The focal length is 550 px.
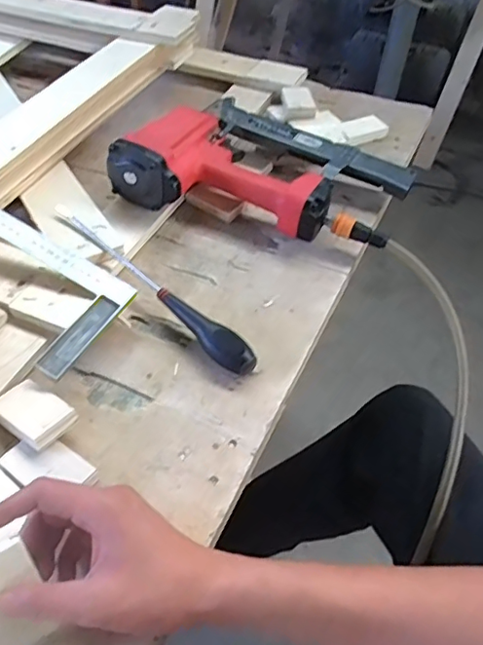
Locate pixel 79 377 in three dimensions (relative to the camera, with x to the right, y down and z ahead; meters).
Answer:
(-0.157, 0.053, 0.535)

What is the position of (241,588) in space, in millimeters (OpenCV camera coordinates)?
(0, 169, 359)

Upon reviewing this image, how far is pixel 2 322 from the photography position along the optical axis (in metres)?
0.54

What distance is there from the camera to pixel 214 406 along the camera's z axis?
51.2 centimetres

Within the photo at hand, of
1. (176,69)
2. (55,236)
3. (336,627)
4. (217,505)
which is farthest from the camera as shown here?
(176,69)

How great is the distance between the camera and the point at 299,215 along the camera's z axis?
62.7cm

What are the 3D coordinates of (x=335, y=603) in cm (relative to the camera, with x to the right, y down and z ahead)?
(5.9, 17.7, 35.5)

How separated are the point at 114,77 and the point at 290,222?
1.124 ft

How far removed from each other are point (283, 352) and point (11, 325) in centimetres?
27.1

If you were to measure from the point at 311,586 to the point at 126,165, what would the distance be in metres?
0.49

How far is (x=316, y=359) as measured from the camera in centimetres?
141.5

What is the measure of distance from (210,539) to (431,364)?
42.31 inches

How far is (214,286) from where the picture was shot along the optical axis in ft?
2.01

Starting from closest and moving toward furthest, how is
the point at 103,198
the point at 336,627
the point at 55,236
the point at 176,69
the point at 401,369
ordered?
the point at 336,627
the point at 55,236
the point at 103,198
the point at 176,69
the point at 401,369

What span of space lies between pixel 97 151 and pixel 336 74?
67.86 inches

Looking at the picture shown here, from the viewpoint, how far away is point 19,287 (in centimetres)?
56.7

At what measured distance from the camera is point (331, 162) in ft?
2.31

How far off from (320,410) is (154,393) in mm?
918

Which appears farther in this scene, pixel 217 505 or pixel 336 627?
pixel 217 505

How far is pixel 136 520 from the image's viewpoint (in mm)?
377

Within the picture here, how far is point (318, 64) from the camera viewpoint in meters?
2.34

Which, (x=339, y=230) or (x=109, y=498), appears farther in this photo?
(x=339, y=230)

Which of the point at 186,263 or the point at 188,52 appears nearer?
the point at 186,263
